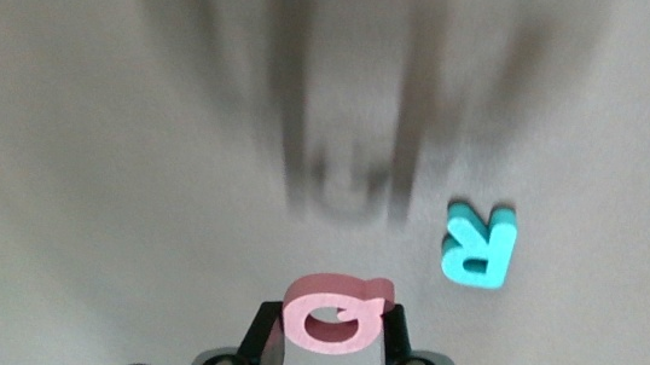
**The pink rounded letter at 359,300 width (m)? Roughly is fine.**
Looks like 0.03 m.

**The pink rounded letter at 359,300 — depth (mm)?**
Around 142 mm.

